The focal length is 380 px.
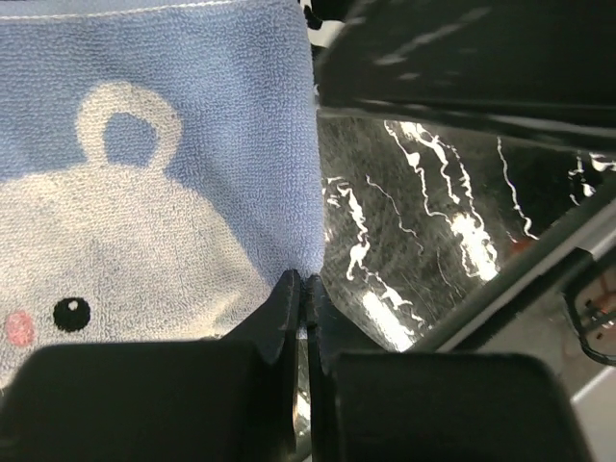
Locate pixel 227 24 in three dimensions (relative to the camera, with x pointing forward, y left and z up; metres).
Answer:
(0.126, 0.028, 0.071)

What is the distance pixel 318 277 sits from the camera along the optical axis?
13.5 centimetres

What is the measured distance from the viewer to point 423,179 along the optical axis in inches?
7.84

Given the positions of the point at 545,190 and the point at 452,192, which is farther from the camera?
the point at 545,190

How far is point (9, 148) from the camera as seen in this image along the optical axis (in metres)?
0.128

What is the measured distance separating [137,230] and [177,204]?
0.062 feet

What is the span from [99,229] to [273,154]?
0.243 ft

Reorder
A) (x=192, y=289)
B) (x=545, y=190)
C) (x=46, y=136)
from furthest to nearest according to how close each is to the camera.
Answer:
1. (x=545, y=190)
2. (x=192, y=289)
3. (x=46, y=136)

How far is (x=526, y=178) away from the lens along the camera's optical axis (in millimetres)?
222

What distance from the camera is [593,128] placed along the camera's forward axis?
0.191 feet

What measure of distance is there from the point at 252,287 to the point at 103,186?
0.070m

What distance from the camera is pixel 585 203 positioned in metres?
0.245

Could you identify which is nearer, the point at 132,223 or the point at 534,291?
the point at 132,223

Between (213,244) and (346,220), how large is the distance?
71 millimetres

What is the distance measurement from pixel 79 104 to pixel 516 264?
0.826 ft

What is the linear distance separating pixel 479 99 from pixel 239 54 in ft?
0.299

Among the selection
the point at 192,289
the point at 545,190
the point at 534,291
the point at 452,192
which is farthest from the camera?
the point at 534,291

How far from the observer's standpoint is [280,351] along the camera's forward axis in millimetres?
71

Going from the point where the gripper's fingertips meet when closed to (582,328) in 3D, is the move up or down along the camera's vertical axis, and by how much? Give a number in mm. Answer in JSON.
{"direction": "down", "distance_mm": 50}

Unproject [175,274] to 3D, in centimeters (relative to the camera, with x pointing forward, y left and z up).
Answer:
(15.6, 5.6, -1.7)

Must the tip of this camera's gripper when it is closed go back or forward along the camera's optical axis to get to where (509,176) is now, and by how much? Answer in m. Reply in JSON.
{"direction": "forward", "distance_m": 0.068}

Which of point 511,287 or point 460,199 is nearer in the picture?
point 460,199

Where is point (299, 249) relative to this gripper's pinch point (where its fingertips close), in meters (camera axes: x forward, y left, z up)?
(-0.006, 0.002, 0.014)

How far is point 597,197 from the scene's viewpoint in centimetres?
24.7

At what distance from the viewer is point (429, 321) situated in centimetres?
23.5

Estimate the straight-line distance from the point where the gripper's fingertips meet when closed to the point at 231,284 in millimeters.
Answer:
33

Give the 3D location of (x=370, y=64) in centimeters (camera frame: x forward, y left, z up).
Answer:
(7.9, -1.3, 3.6)
